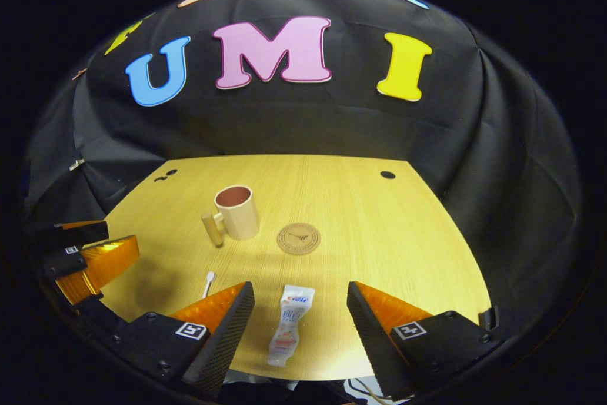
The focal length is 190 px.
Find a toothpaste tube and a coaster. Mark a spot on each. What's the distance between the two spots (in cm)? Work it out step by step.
Toothpaste tube: pixel (297, 297), depth ≈ 25.8 cm
Coaster: pixel (297, 235), depth ≈ 37.6 cm
Difference in the image plane ≈ 9.0 cm
Depth difference = 37.6 - 25.8 = 11.8 cm
Distance = sqrt(difference in the image plane^2 + depth difference^2) = sqrt(9.0^2 + 11.8^2) = 14.8 cm
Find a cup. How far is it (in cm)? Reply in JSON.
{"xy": [234, 199], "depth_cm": 37.7}
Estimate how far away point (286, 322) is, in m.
0.23
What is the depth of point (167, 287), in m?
0.27
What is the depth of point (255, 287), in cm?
28.1
